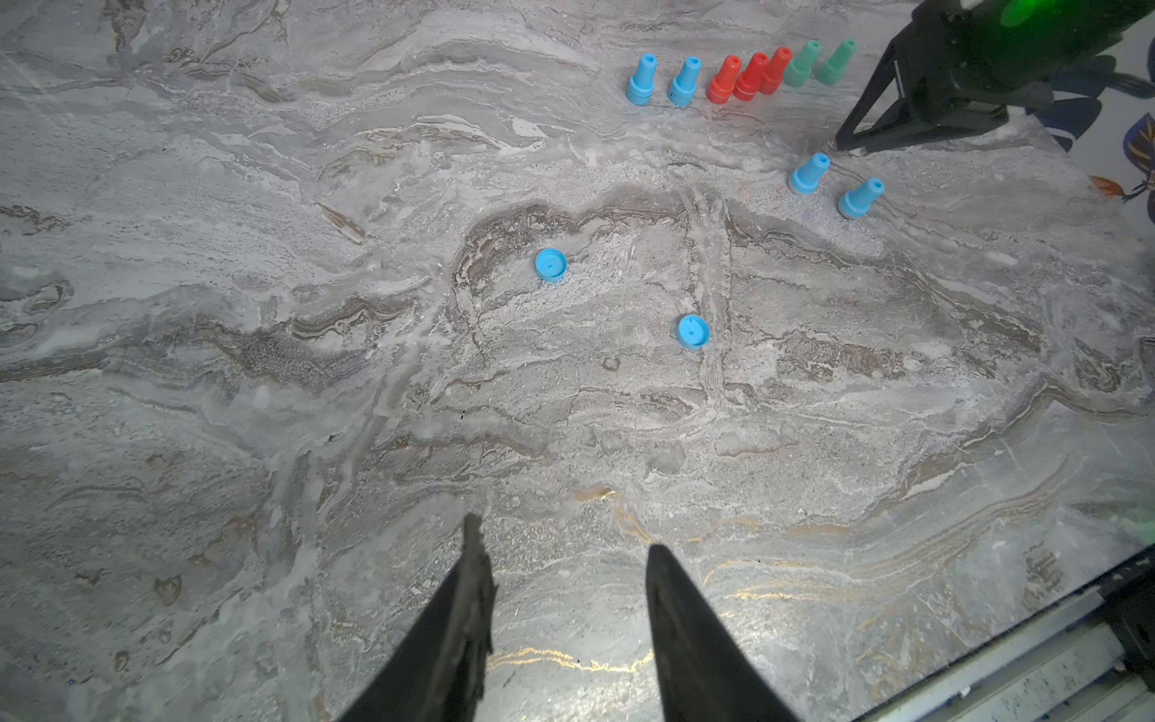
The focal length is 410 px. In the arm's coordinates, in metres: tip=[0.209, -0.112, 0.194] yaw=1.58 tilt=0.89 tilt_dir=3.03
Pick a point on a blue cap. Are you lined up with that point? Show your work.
Blue cap: pixel (692, 327)
Where the gripper would land if lowered vertically: (528, 545)
Gap right in the picture ≈ 0.129 m
Gap up in the picture ≈ 0.152 m
Picture right, in the arm's axes = (cos(yaw), sin(yaw)) = (cos(1.58), sin(1.58)) = (-0.009, 1.000)
Picture up, in the arm's axes = (-sin(yaw), cos(yaw)) = (-1.000, -0.009)
Move = gap right × picture right + gap up × picture up = 0.129 × (-0.009, 1.000) + 0.152 × (-1.000, -0.009) = (-0.153, 0.128) m
Target = tip + move = (0.209, -0.112) + (-0.153, 0.128) = (0.056, 0.016) m
Length of the move = √((-0.153)² + 0.128²) = 0.199 m
Lined up (within 0.02 m)? 0.199 ≥ 0.02, so no
